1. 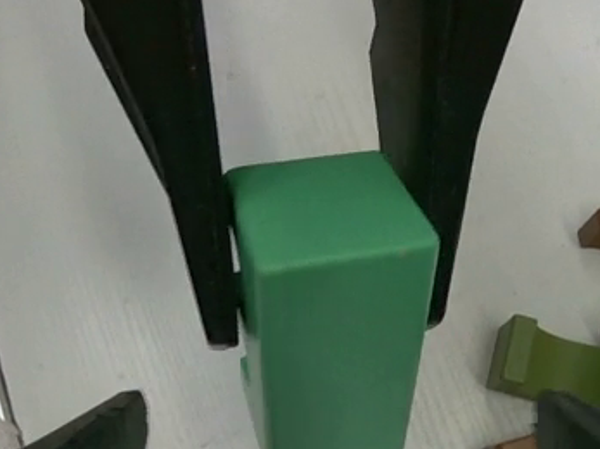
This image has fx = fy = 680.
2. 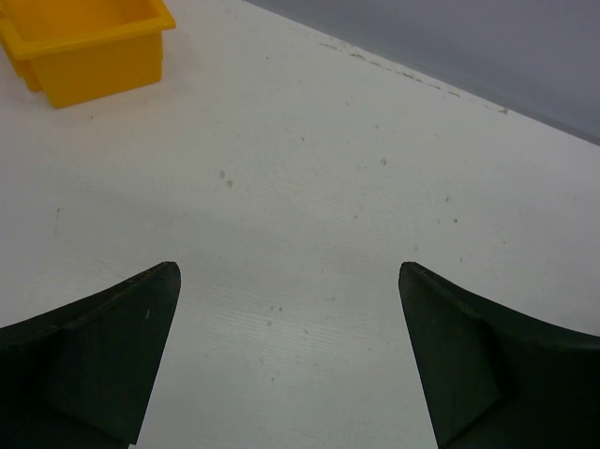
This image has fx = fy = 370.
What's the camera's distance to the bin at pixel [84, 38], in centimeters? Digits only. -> 28.2
